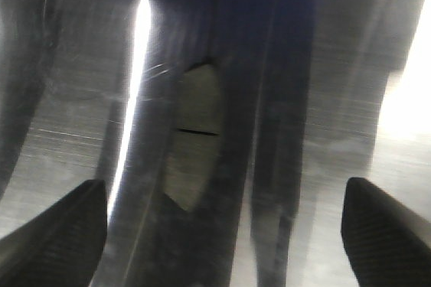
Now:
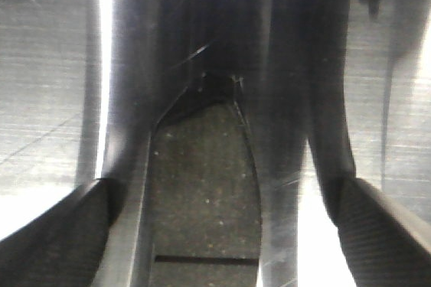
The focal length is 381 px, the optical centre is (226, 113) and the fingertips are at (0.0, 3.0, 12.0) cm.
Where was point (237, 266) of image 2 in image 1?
[210, 136]
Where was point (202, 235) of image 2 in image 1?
[197, 120]
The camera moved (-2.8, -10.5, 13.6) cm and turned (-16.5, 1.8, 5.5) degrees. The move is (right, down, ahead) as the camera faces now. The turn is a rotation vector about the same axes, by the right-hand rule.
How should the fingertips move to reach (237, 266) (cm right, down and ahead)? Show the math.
In image 1: (210, 136)
Lens distortion: small
Without the rotation = (210, 136) rotated by (16.5, -1.8, -5.5) degrees = (194, 27)
Disparity in y = 27 - 266 = -239 px
Pixels from centre = 27 - 113 = -86 px
Depth = (focal length × move down - pixels from centre × move ahead) / disparity = (381 × (-10.5) - (-86) × 13.6) / (-239) = (-4000.5 - (-1169.6)) / (-239) = -2830.9 / (-239) = 11.8 cm
Right of the camera = (x - centre x) × depth / focal length = (237 - 226) × 11.8 / 381 = 0.3 cm
Down from the camera = (y - centre y) × depth / focal length = (266 - 113) × 11.8 / 381 = 4.7 cm
Offset = (right, down, depth) - fingertips = (0.3, 4.7, 11.8) - (0.0, 3.0, 12.0) = (0.3, 1.7, -0.2) cm
Between the fingers? maybe
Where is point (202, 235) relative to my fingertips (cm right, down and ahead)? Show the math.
In image 1: (197, 120)
Lens distortion: small
Without the rotation = (197, 120) rotated by (16.5, -1.8, -5.5) degrees = (179, 11)
Disparity in y = 11 - 235 = -224 px
Pixels from centre = 11 - 113 = -102 px
Depth = (focal length × move down - pixels from centre × move ahead) / disparity = (381 × (-10.5) - (-102) × 13.6) / (-224) = (-4000.5 - (-1387.2)) / (-224) = -2613.3 / (-224) = 11.7 cm
Right of the camera = (x - centre x) × depth / focal length = (202 - 226) × 11.7 / 381 = -0.7 cm
Down from the camera = (y - centre y) × depth / focal length = (235 - 113) × 11.7 / 381 = 3.7 cm
Offset = (right, down, depth) - fingertips = (-0.7, 3.7, 11.7) - (0.0, 3.0, 12.0) = (-0.7, 0.7, -0.3) cm
Between the fingers? yes
